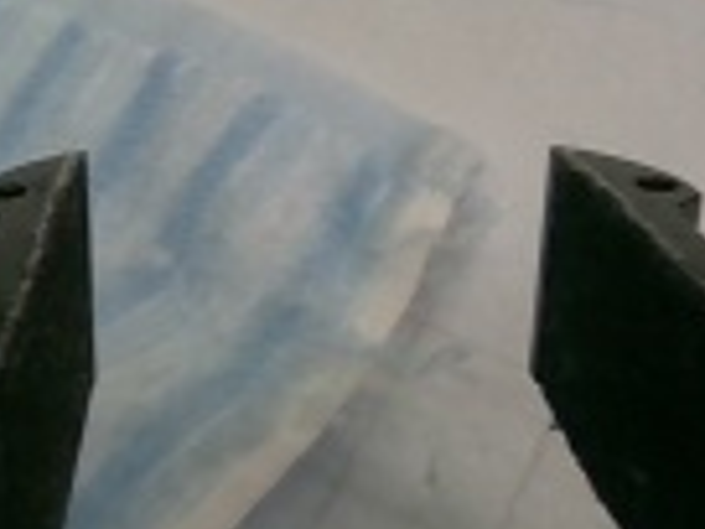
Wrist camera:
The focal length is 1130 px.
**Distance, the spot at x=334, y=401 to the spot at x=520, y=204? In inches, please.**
1.5 in

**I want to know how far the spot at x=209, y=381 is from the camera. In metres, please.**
0.147 m

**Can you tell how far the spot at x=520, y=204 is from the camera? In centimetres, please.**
15.8 cm

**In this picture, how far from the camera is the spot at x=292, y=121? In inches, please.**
6.5 in

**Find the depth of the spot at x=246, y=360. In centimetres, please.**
14.8 cm

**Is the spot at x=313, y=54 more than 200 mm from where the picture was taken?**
No

